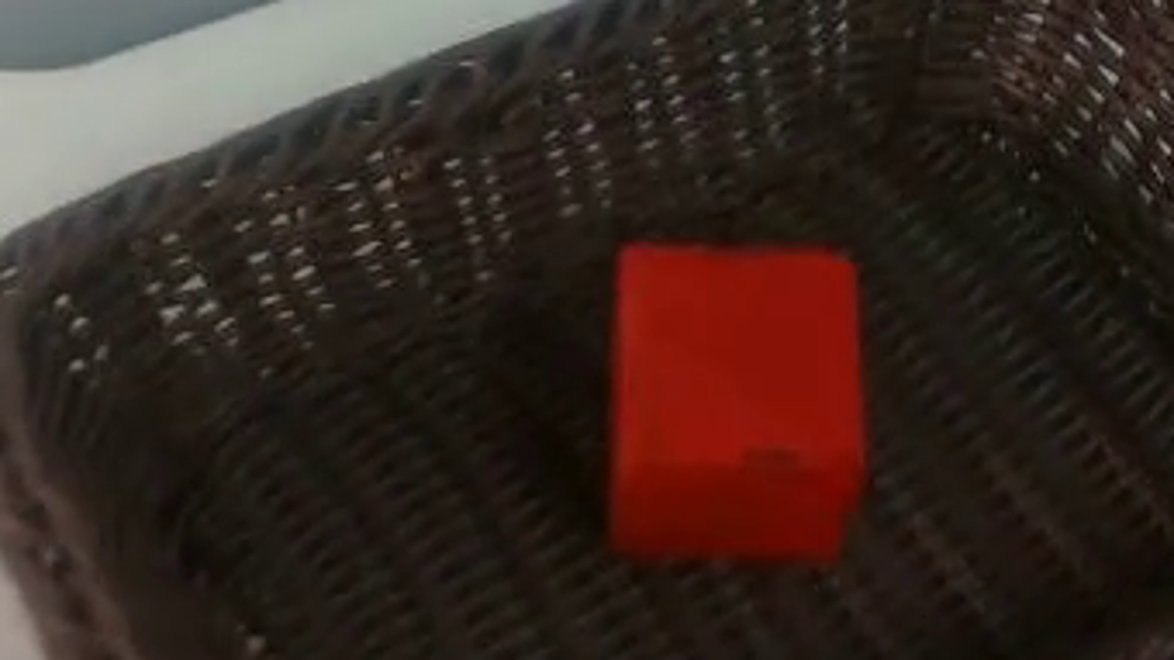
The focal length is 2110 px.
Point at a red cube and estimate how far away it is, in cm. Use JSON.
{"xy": [740, 412], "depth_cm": 41.5}
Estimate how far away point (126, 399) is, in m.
0.439
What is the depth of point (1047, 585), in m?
0.461
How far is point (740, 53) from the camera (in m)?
0.478
